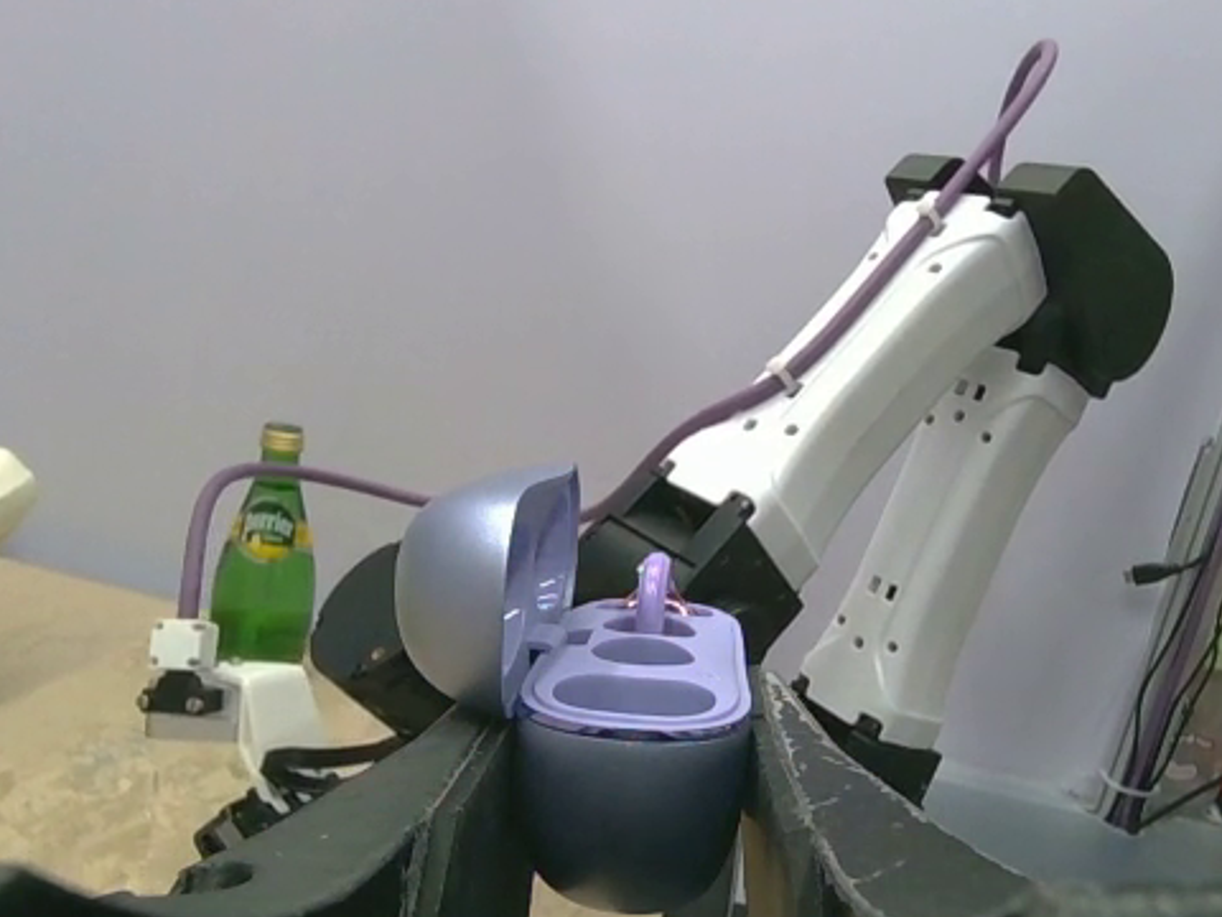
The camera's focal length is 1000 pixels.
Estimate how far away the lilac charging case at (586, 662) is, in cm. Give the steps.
True span ≈ 5.3 cm
Endpoints: (479, 482), (715, 878)
Span in the image = √((715 - 479)² + (878 - 482)²) = 461 px
Depth = focal length × true span / span in the image = 1000 × 5.3 / 461 = 11.5 cm
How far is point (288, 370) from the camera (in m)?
0.805
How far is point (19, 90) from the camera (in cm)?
78.0
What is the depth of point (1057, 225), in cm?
40.7
